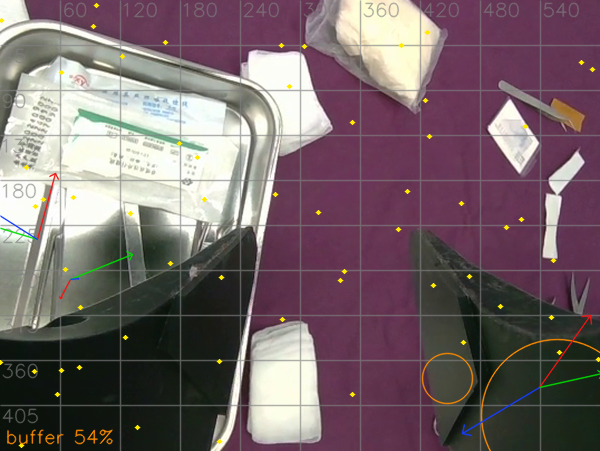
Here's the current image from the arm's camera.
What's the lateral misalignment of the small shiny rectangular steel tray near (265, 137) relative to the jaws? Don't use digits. Left five centimetres
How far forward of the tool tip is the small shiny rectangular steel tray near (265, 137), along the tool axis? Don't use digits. Fourteen centimetres
